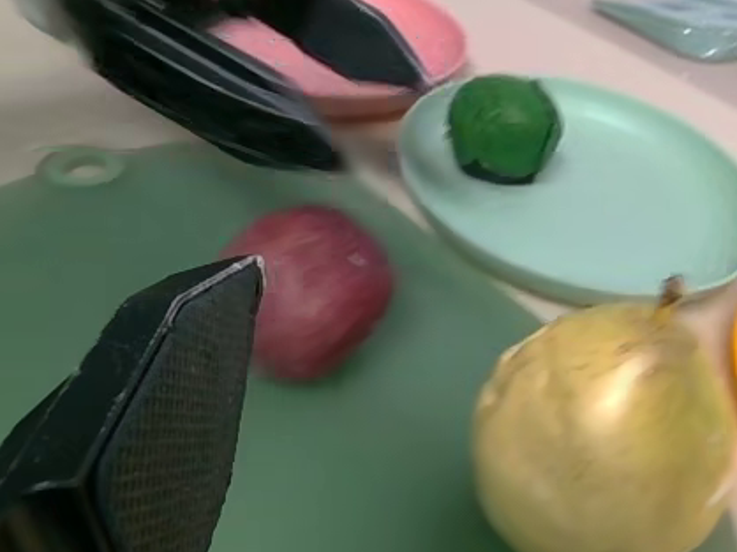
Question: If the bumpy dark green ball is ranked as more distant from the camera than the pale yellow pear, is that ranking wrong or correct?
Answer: Correct.

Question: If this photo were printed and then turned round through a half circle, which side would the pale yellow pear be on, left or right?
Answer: Left.

